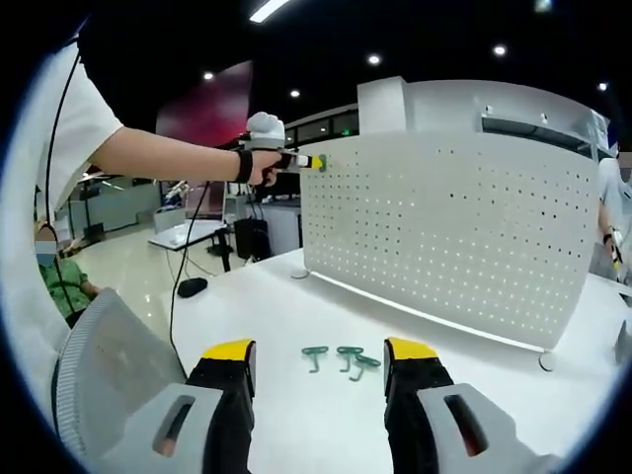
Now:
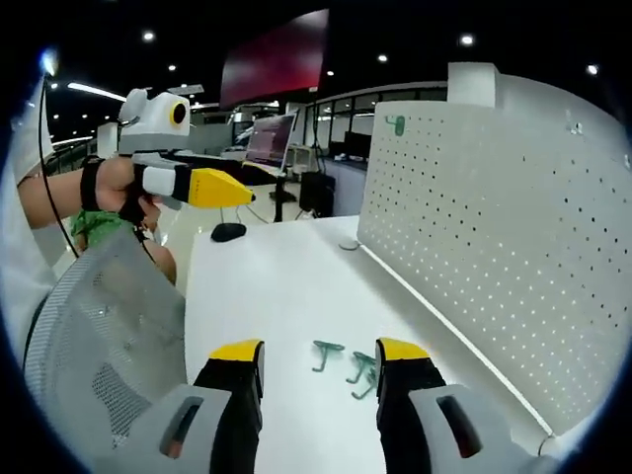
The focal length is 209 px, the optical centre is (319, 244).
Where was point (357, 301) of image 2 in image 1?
[323, 314]
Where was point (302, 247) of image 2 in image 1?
[261, 285]
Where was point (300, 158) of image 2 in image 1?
[228, 208]
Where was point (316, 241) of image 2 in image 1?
[270, 278]
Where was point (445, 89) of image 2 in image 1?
[356, 111]
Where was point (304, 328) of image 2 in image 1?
[289, 345]
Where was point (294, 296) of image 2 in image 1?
[271, 324]
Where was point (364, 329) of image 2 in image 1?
[340, 331]
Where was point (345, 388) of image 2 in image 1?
[340, 378]
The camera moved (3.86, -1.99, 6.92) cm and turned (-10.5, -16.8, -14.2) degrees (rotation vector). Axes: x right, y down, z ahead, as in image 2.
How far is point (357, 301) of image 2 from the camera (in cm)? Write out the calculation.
Match in image 1: (323, 314)
Lens distortion: small
Corrected for the turn = (323, 314) rotated by (10.5, 16.8, 14.2) degrees = (371, 282)
Shift in y = 282 - 301 = -19 px
Pixels from centre = 282 - 244 = 38 px
Depth = (focal length × move down - pixels from centre × move ahead) / shift = (209 × (-1.99) - 38 × 6.92) / (-19) = (-415.91 - 262.96) / (-19) = -678.87 / (-19) = 35.7 cm
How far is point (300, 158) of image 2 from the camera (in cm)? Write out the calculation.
Match in image 1: (228, 208)
Lens distortion: too large to triangulate
Depth by eye ≈ 505.2 cm
